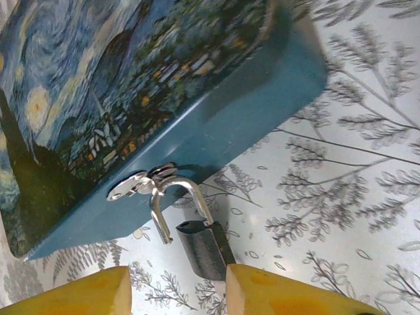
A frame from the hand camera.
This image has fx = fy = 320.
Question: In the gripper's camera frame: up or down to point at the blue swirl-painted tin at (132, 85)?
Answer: up

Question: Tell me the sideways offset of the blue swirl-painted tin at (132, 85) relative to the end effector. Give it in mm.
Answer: left 17mm

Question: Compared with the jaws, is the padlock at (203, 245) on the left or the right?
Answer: right

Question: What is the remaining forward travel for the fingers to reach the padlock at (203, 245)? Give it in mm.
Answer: 57mm

